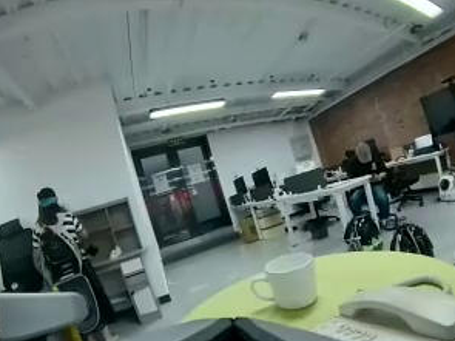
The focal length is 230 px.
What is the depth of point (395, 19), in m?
2.407
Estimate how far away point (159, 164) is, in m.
4.620
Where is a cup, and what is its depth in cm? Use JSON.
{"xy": [290, 278], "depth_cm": 41.7}
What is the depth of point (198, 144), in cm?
489.6
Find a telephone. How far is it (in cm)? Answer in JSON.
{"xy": [418, 324], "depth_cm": 17.9}
